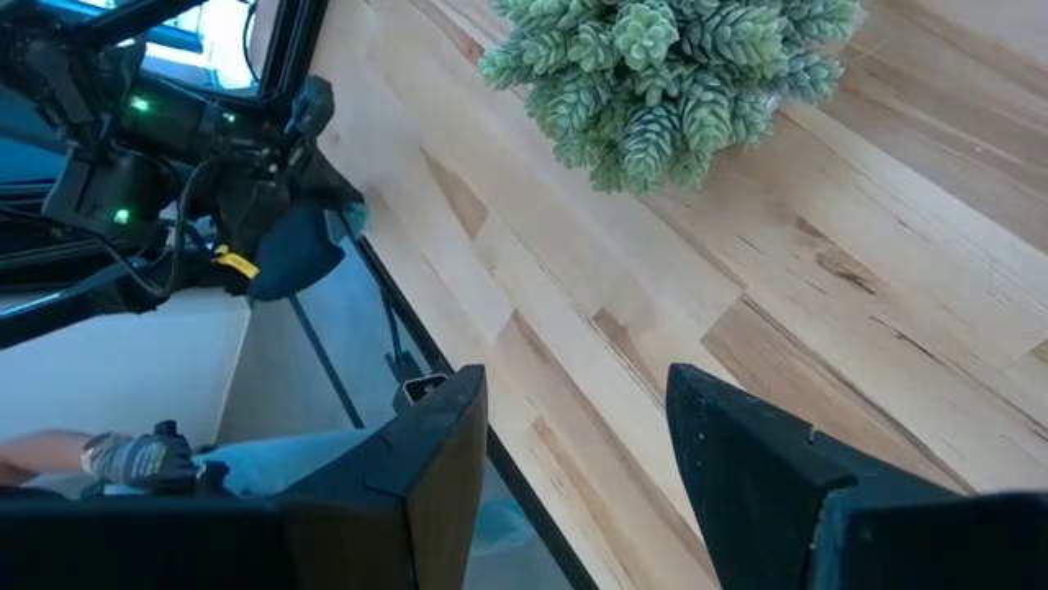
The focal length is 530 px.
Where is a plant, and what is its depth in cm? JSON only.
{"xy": [657, 76], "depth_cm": 19.2}
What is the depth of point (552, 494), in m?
0.397
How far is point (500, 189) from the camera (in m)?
0.415
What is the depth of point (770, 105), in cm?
21.4
